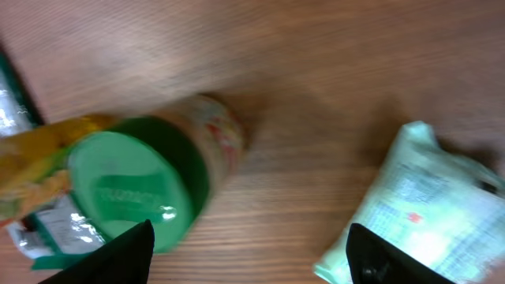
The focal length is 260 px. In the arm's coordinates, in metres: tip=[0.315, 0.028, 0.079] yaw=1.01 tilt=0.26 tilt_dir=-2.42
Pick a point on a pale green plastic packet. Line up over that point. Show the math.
Pale green plastic packet: pixel (428, 209)
Where the gripper would land: (283, 148)
Offset right in the image ~ 0.083 m
Offset up in the image ~ -0.015 m
Image right, in the arm's axes = (cos(yaw), sin(yaw)) = (cos(1.01), sin(1.01)) = (0.532, 0.847)
Image up, in the arm's axes = (-sin(yaw), cos(yaw)) = (-0.847, 0.532)
Move = offset right * image right + offset up * image up = 0.083 * (0.532, 0.847) + (-0.015) * (-0.847, 0.532) = (0.057, 0.062) m
Goal = tip + move = (0.315, 0.028) + (0.057, 0.062) = (0.372, 0.090) m
Length of the move = sqrt(0.057**2 + 0.062**2) = 0.084 m
Lined up before the move (within 0.02 m)? 0.084 >= 0.02, so no
